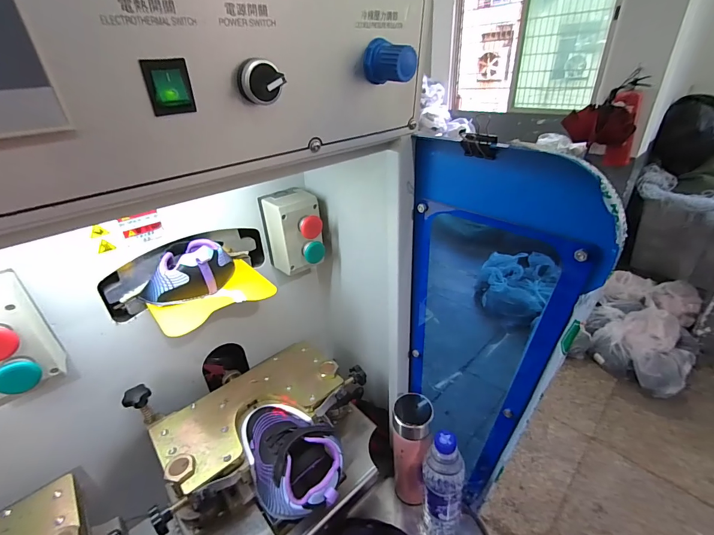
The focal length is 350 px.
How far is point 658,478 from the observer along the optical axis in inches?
55.70

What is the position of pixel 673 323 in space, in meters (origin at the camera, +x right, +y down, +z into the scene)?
(1.765, 0.312, 1.941)

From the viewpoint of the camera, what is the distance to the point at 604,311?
2179 mm

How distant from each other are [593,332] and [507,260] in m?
0.677

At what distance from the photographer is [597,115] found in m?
2.205

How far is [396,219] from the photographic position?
436mm

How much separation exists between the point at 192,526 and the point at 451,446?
383 mm

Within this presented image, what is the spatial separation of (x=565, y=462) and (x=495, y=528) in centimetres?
43.0

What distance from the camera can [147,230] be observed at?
47.1 centimetres

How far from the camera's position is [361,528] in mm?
588

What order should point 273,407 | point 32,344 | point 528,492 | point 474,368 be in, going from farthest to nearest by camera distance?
1. point 474,368
2. point 528,492
3. point 273,407
4. point 32,344

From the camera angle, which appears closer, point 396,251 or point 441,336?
point 396,251

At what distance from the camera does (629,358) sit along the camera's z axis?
1.863 m

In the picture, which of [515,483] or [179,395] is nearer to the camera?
[179,395]

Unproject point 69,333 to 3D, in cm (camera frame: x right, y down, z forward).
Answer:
(-37.4, 8.5, 45.3)

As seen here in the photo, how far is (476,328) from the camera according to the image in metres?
2.163

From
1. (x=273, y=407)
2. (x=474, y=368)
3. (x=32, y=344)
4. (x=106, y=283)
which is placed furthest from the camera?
(x=474, y=368)

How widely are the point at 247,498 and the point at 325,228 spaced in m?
0.434

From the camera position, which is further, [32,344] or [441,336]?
[441,336]

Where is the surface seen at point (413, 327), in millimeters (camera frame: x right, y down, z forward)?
(86, 92, 535)

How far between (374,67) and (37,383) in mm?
474

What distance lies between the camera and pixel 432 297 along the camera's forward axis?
226.9 centimetres

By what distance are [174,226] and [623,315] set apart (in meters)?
2.510
